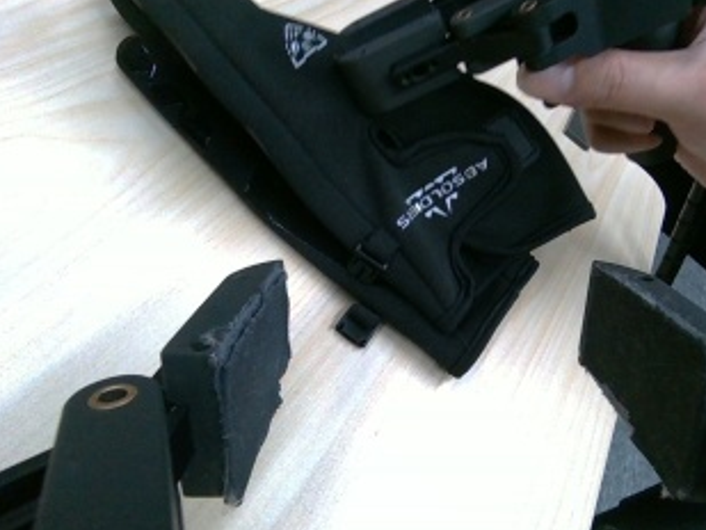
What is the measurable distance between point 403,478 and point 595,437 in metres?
0.10

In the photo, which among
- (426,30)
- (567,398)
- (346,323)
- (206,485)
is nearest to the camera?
(206,485)

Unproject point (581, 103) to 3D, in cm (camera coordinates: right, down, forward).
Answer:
(8.3, -5.9, 17.4)

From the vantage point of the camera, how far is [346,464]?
6.50 inches

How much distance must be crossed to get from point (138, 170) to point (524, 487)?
18.9cm

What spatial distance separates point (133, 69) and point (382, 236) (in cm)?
12.0

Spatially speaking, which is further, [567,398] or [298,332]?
[567,398]

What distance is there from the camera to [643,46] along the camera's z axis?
0.553ft

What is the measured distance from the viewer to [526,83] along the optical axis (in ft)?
0.55

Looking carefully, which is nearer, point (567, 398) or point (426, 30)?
point (426, 30)

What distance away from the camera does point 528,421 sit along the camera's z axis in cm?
20.0

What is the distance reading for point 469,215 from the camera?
19.6 cm

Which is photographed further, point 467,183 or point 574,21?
point 467,183

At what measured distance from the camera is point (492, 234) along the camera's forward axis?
0.20 meters

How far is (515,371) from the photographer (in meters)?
0.21

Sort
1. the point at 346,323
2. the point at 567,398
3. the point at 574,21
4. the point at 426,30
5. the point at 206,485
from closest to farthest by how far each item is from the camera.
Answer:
1. the point at 206,485
2. the point at 574,21
3. the point at 426,30
4. the point at 346,323
5. the point at 567,398

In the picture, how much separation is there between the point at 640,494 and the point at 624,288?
0.41 m

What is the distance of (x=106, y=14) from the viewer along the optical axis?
22.2cm

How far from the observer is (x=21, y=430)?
0.14 meters

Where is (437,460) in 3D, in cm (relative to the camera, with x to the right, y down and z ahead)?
(3.1, 7.1, 17.8)

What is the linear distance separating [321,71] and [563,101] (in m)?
0.09

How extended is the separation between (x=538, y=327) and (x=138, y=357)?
0.17m

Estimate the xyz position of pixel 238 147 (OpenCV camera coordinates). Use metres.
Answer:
(-0.045, -0.047, 0.200)
